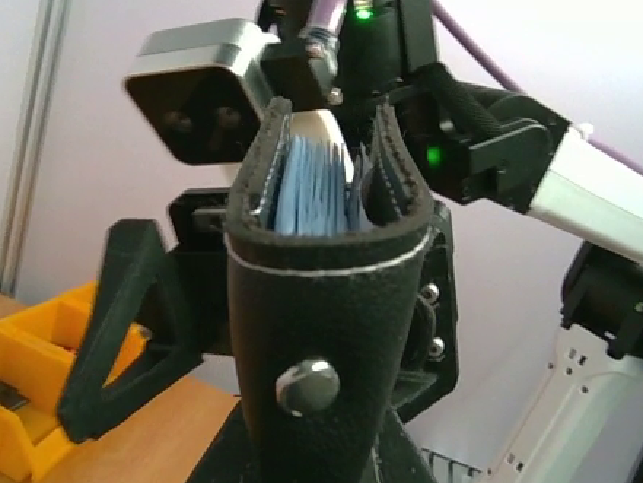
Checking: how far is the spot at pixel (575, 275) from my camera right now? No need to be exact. Approximately 19 inches
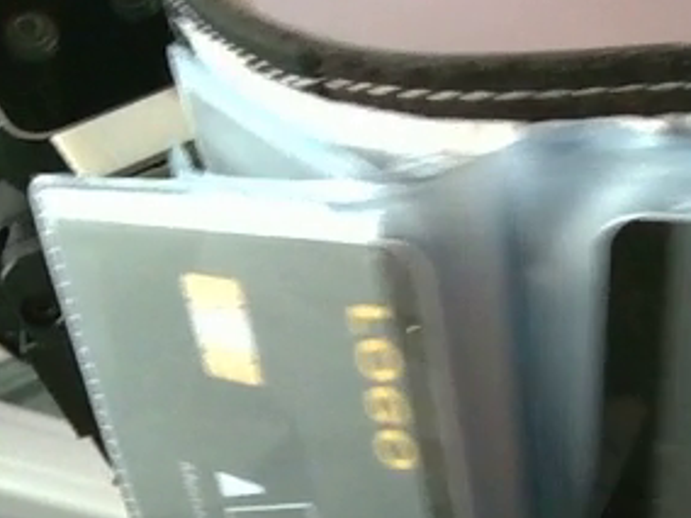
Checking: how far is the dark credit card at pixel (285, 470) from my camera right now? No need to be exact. Approximately 4 inches
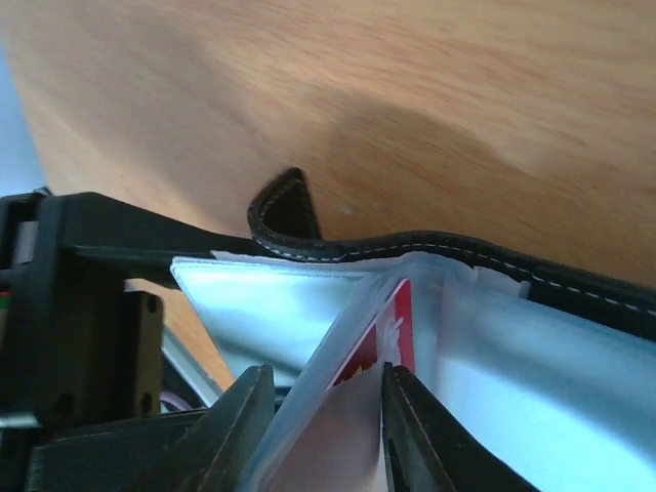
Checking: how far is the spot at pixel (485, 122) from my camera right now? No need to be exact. Approximately 4 inches
